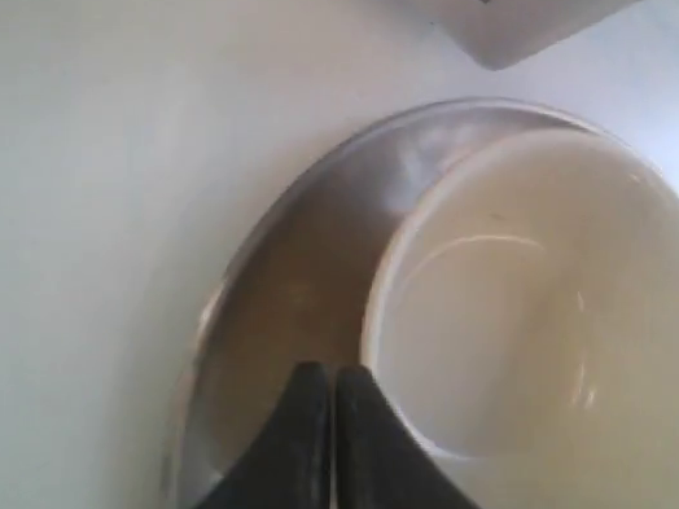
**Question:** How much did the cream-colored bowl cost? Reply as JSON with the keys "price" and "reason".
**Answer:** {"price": null, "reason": "The photo can't show what the bowl cost."}

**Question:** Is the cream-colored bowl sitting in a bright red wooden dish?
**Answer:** No, the dish is silvery and metallic.

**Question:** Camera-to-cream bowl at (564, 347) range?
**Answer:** 239 millimetres

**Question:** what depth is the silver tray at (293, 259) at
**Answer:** 202 millimetres

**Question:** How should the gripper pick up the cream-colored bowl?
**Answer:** Pinch it gently by its rim.

